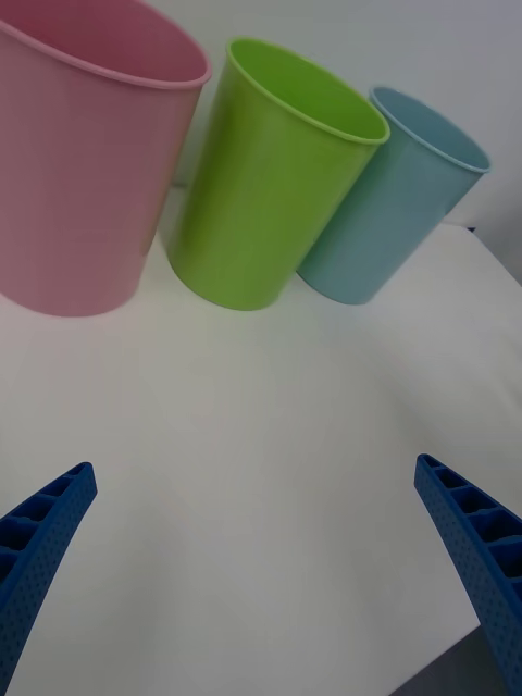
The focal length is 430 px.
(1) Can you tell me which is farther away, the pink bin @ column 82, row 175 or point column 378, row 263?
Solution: point column 378, row 263
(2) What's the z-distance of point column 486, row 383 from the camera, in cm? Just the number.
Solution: 61.5
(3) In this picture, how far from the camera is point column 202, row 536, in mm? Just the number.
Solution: 322
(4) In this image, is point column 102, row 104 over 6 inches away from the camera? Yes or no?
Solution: Yes
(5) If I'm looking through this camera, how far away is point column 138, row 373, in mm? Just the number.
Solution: 392
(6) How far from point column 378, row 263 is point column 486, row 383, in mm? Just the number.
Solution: 250
